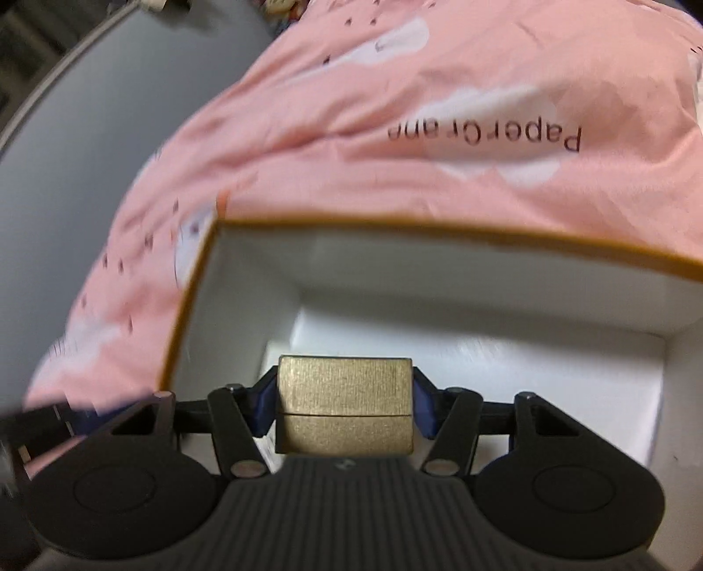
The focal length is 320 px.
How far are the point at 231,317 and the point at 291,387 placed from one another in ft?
0.31

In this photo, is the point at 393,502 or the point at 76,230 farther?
the point at 76,230

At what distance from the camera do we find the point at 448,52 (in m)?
0.25

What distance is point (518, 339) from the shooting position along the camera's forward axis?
0.20m

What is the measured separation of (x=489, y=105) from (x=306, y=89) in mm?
194

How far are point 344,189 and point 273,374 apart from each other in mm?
196

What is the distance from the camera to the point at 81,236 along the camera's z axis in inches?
35.38

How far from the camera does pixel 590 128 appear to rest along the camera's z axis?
7.30 inches

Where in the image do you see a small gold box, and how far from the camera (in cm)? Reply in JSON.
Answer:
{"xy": [345, 406], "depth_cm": 11.3}

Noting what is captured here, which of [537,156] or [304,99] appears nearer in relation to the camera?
[537,156]

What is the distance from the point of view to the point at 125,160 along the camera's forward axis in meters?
0.99

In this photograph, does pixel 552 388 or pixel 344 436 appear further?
pixel 552 388

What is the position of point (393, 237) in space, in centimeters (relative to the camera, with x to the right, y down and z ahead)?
(2.2, -2.7, 14.8)

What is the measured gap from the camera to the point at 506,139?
0.755 feet

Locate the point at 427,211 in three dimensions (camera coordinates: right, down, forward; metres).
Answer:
(0.065, -0.068, 0.252)

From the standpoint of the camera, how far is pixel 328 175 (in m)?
0.28

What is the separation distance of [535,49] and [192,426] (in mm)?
346

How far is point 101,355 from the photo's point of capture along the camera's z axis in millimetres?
249
